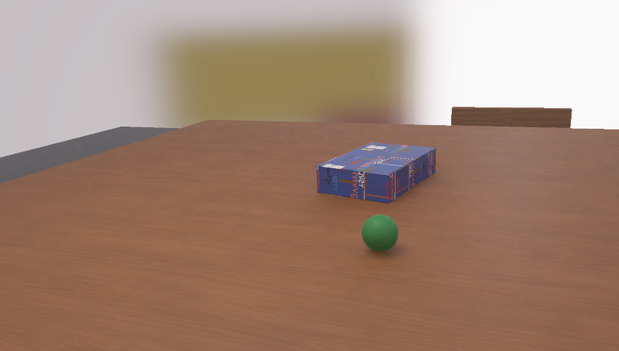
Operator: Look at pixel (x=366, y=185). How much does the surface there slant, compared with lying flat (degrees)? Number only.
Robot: 90
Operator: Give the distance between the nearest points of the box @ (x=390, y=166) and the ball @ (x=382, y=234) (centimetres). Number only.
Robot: 13.8
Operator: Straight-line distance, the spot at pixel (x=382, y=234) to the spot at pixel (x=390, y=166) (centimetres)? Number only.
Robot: 22.0
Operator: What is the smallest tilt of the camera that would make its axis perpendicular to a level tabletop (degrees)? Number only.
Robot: 75
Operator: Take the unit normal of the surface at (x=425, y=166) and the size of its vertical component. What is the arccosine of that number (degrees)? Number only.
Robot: 90
